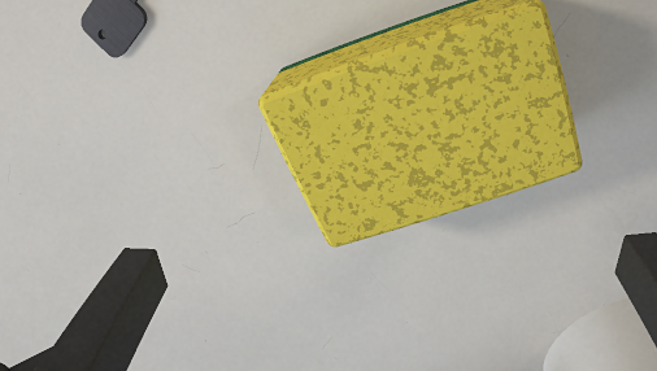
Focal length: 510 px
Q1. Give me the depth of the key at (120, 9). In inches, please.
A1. 6.7 inches.

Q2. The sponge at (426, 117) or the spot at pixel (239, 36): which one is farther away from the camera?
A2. The spot at pixel (239, 36).

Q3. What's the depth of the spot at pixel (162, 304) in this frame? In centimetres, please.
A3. 24.4 centimetres.

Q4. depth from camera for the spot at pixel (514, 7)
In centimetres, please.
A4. 12.7 centimetres.

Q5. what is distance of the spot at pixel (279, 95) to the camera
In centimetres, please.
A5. 14.7 centimetres.

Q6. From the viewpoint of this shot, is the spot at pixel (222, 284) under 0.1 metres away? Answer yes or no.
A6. No.

